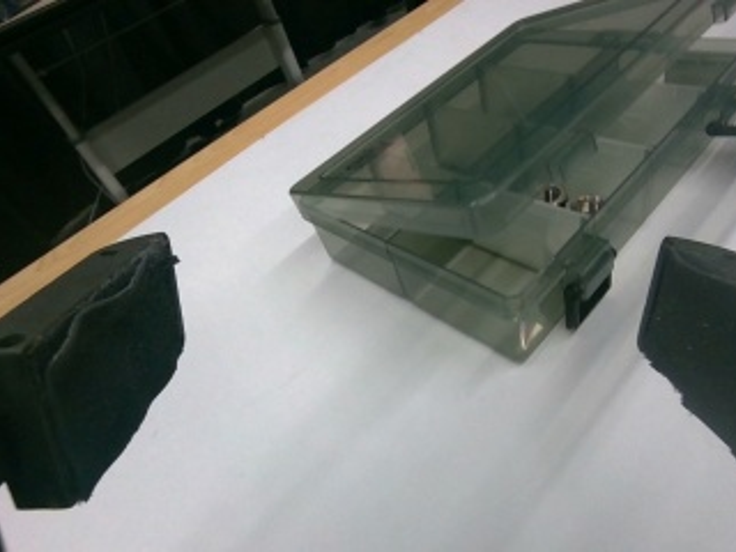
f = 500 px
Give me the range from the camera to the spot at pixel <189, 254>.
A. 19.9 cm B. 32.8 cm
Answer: B. 32.8 cm
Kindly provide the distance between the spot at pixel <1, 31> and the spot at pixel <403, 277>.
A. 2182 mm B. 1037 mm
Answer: B. 1037 mm
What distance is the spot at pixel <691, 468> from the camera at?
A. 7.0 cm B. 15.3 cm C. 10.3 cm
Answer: B. 15.3 cm
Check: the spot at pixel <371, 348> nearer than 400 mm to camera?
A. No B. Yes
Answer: B. Yes
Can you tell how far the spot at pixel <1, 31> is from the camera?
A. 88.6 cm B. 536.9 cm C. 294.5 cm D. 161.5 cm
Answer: A. 88.6 cm
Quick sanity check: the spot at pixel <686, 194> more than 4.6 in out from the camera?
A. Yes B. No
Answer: A. Yes
